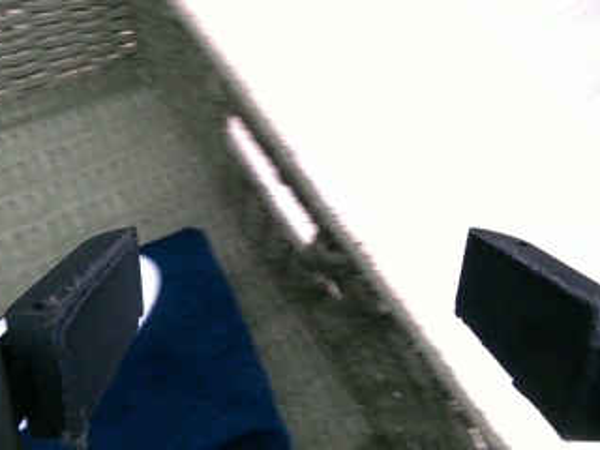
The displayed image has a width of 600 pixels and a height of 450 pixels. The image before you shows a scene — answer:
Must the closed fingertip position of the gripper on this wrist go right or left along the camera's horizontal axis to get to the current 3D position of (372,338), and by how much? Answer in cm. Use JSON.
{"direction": "right", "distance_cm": 3.2}

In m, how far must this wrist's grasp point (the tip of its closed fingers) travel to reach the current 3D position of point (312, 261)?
0.088

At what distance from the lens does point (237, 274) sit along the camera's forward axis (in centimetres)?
26.4

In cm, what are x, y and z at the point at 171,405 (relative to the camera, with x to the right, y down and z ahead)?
(-7.3, 10.2, 22.4)

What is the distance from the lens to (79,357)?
66mm

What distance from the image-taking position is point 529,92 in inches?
16.25

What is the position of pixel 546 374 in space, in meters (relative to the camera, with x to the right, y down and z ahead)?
(0.045, 0.027, 0.078)

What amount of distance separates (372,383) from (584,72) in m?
0.421

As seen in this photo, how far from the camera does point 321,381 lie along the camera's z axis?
24.7 centimetres

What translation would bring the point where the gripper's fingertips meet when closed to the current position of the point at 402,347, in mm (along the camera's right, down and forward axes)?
(40, 41, 50)

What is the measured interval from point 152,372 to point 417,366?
0.150 m

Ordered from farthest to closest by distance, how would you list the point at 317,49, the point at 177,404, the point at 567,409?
the point at 317,49
the point at 177,404
the point at 567,409

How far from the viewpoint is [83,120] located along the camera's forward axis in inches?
11.37

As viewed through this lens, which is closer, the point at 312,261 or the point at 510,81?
the point at 312,261

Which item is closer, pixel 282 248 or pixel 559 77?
pixel 282 248

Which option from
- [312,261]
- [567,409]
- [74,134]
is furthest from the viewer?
[74,134]

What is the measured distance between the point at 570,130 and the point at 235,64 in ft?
1.042

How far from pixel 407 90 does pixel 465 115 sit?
0.186ft

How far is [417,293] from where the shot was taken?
295 millimetres

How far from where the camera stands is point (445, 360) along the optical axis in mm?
151

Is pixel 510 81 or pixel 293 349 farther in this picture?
pixel 510 81

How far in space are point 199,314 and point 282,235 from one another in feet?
0.251

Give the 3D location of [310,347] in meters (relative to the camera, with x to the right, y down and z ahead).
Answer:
(0.006, 0.076, 0.254)

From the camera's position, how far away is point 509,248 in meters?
0.088

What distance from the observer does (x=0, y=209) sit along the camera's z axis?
24.9cm

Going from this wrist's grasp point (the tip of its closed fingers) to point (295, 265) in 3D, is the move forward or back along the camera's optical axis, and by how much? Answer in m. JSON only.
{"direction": "forward", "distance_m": 0.109}

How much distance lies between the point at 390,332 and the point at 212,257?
5.34 inches
